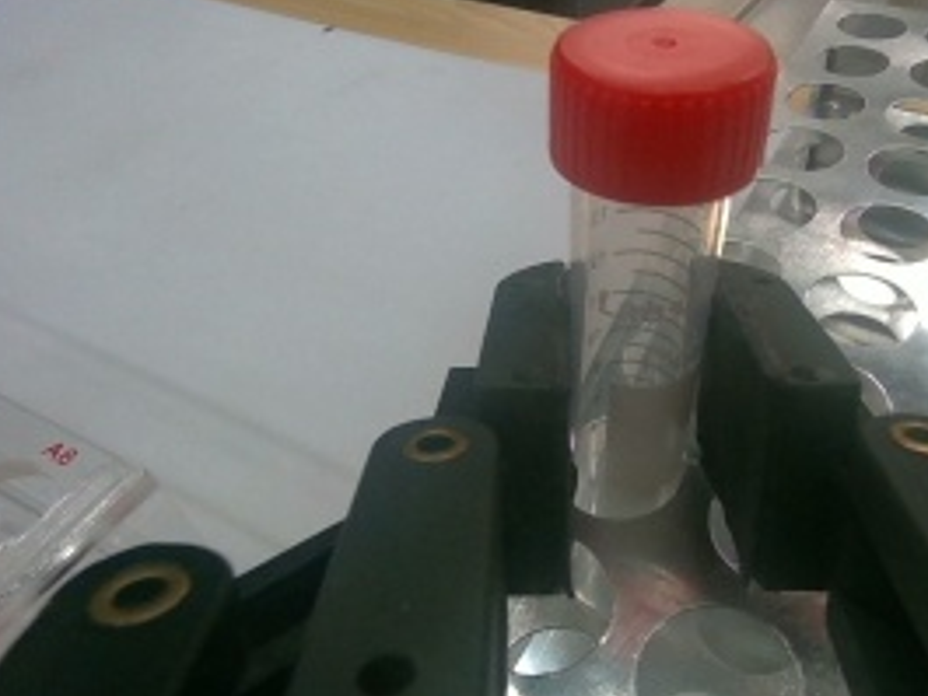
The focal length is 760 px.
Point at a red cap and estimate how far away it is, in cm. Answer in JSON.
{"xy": [660, 71], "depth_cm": 6.2}
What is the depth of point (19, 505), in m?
0.11
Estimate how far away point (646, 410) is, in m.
0.09
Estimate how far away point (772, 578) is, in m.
0.08
